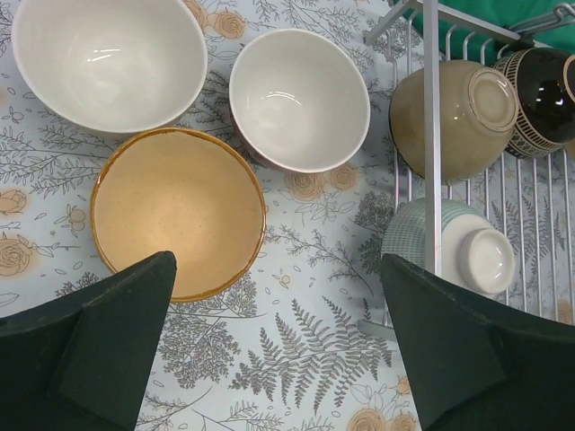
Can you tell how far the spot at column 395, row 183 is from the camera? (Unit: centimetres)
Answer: about 35.6 centimetres
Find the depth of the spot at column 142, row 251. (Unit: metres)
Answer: about 0.253 metres
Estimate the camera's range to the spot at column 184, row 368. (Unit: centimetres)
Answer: about 27.7 centimetres
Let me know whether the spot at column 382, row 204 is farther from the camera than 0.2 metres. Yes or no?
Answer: yes
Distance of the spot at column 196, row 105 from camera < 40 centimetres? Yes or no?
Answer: yes
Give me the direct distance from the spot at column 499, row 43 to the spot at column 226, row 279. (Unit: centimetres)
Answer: about 36.9 centimetres
